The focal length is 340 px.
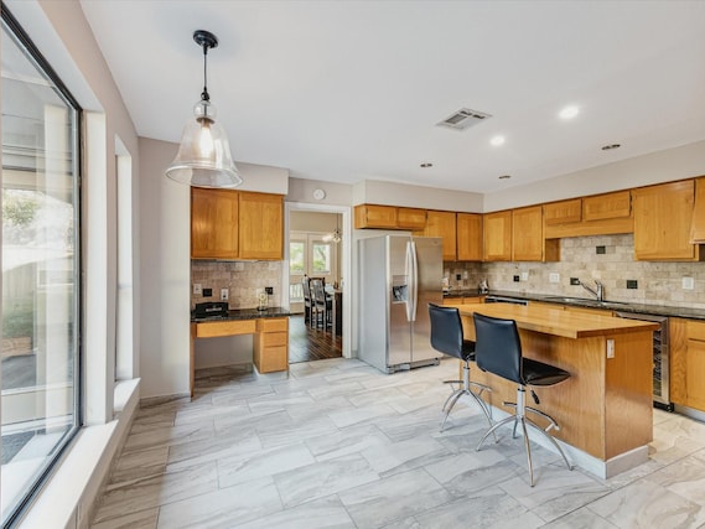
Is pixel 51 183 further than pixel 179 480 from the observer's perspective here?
No

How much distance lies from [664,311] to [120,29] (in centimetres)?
478

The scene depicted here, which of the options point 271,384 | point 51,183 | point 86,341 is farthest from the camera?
point 271,384

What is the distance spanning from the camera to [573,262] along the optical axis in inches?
184

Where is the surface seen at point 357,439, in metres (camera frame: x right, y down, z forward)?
(0.04, 1.36, 2.65)

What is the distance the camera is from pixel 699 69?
2075 millimetres

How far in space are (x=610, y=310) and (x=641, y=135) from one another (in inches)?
67.8

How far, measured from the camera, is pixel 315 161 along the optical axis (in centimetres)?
394

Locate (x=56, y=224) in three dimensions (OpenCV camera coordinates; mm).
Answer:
(-1530, -205, 1739)

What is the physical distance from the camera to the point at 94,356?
2057 millimetres

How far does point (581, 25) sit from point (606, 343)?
181cm

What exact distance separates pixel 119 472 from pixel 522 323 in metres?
2.87

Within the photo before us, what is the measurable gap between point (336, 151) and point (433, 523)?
126 inches

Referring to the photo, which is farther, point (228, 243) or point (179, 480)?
point (228, 243)

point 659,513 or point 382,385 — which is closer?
point 659,513

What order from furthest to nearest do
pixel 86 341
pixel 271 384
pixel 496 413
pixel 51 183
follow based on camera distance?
pixel 271 384 > pixel 496 413 > pixel 86 341 > pixel 51 183

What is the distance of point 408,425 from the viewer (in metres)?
2.88

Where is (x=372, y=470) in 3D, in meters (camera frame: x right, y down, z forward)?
(0.13, 1.36, 2.26)

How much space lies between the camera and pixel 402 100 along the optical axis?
8.20 ft

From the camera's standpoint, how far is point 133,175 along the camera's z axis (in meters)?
2.97

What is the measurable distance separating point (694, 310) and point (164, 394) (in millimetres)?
5262

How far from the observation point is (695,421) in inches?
118

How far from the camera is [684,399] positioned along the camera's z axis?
308 cm
